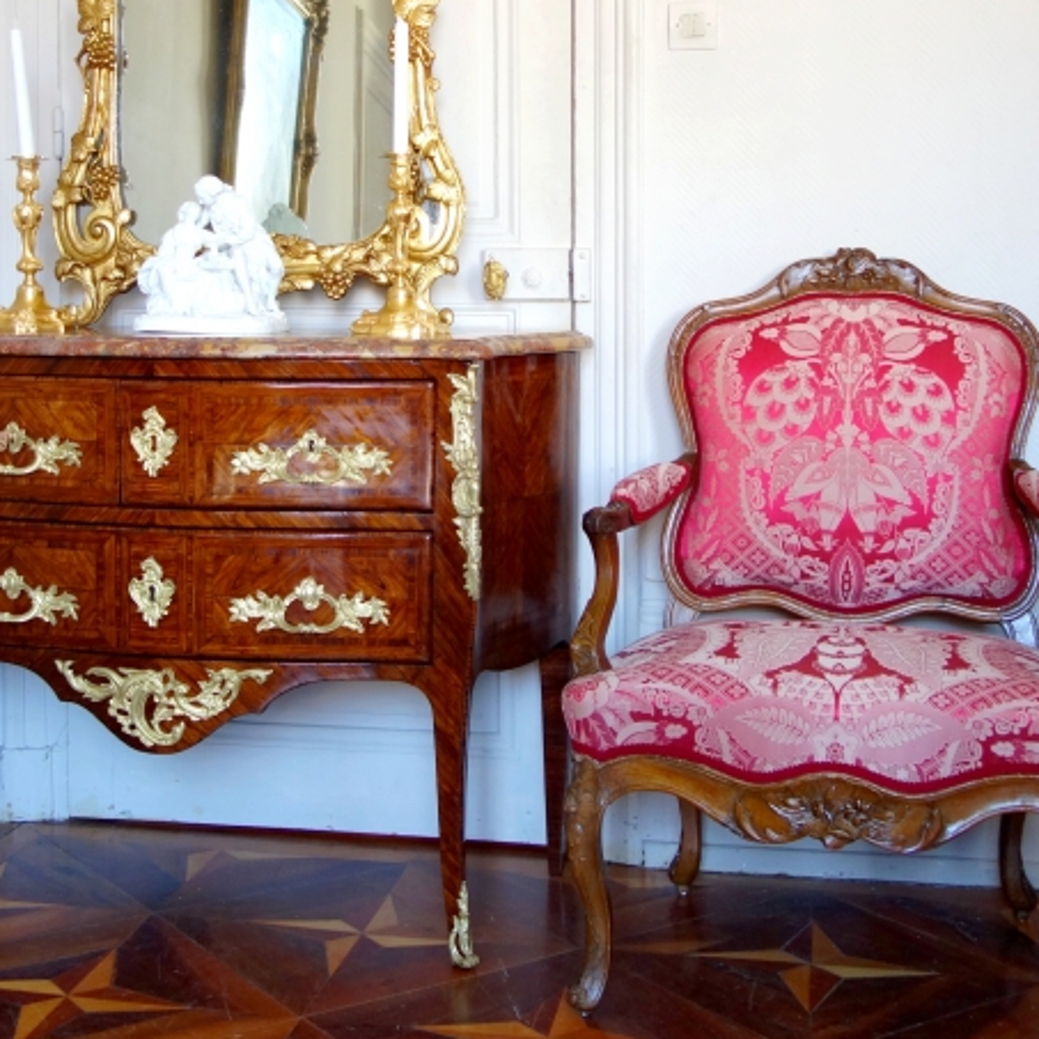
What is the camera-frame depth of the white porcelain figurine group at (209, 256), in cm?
252.7
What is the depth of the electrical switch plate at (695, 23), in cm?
274.2
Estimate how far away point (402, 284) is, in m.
2.63
